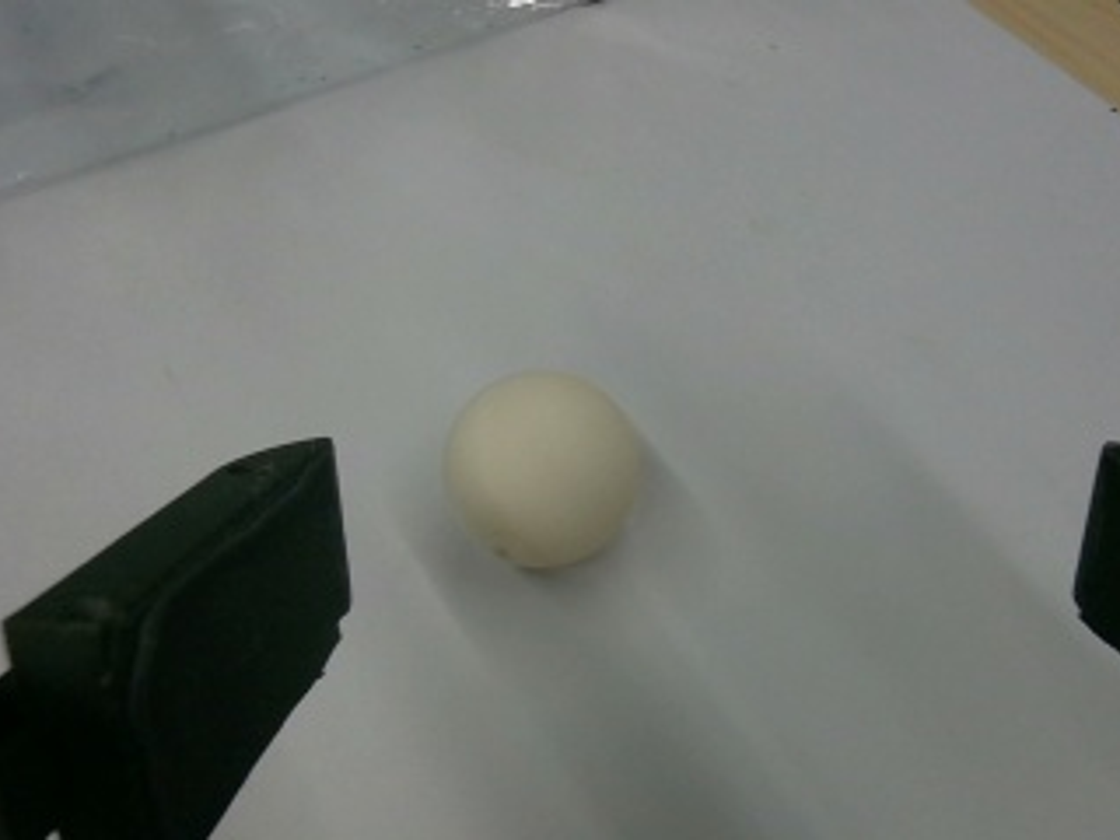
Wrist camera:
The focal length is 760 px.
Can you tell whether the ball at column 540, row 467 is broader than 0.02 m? yes
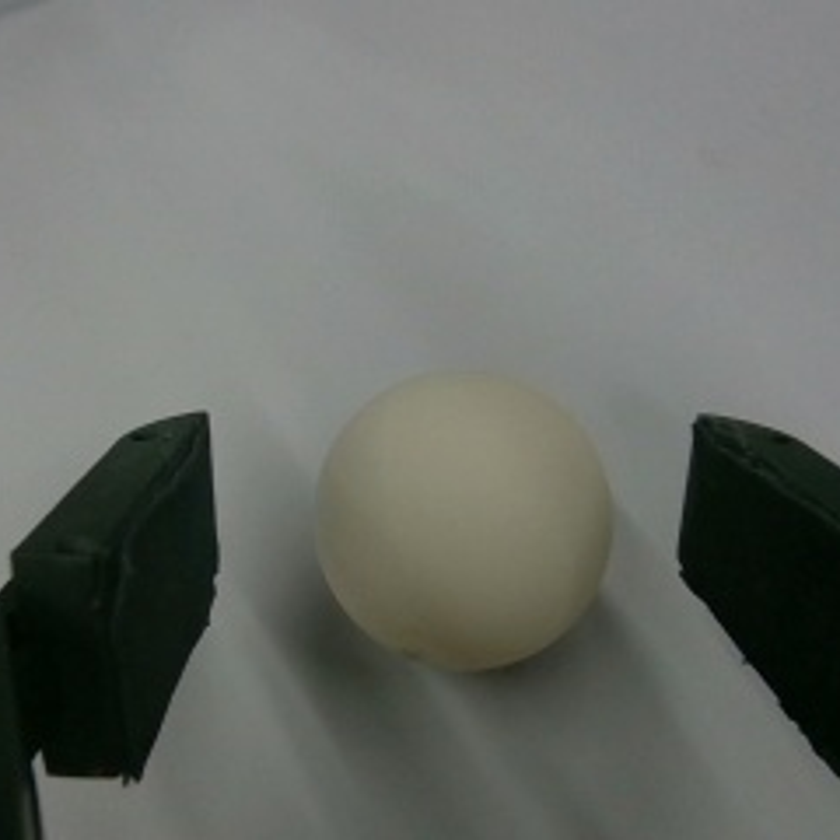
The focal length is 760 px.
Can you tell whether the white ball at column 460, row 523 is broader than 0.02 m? yes
